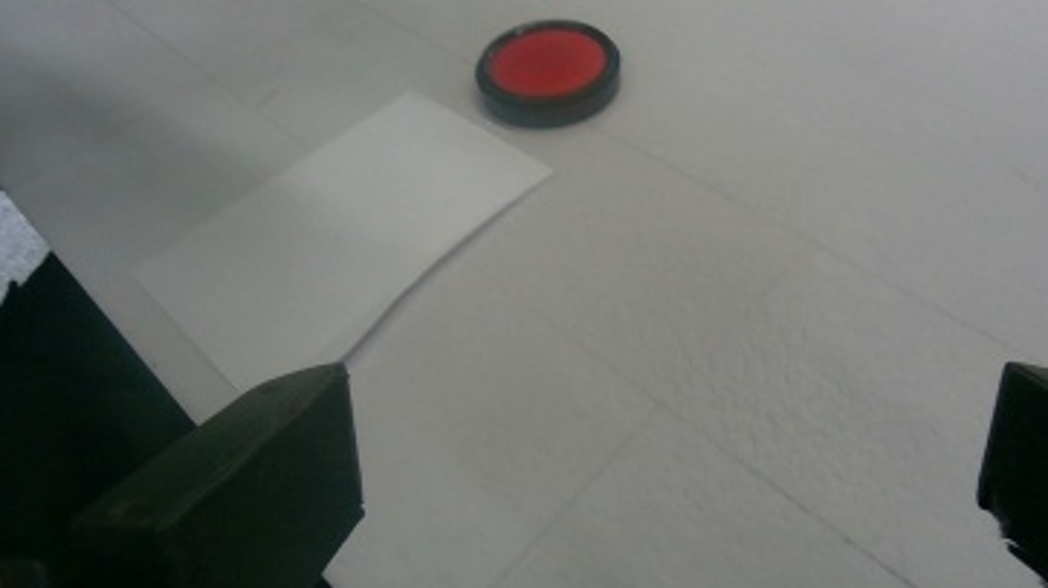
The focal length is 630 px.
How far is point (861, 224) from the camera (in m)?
0.24
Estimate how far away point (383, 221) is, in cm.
26.2
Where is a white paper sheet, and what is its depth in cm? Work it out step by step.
Location: (276, 282)
Edge pixels: (197, 344), (485, 133)
Size in pixels = √((485 − 197)² + (344 − 133)²) = 357 px
Real size ≈ 14.7 cm
Distance from the camera = focal length × real size / size in pixels = 630 × 14.7 / 357 = 25.9 cm
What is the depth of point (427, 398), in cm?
21.5
